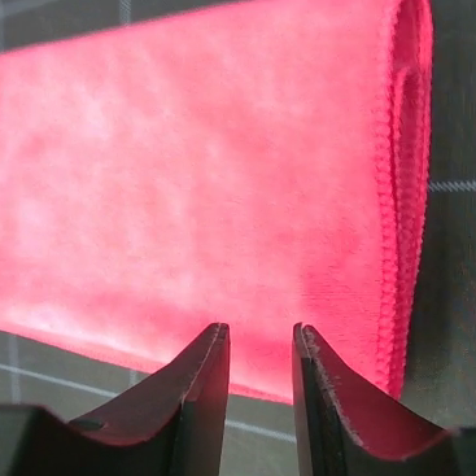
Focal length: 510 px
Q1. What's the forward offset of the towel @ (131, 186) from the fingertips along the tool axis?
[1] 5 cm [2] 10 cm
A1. 2

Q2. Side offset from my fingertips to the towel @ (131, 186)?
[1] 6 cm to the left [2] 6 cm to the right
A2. 1

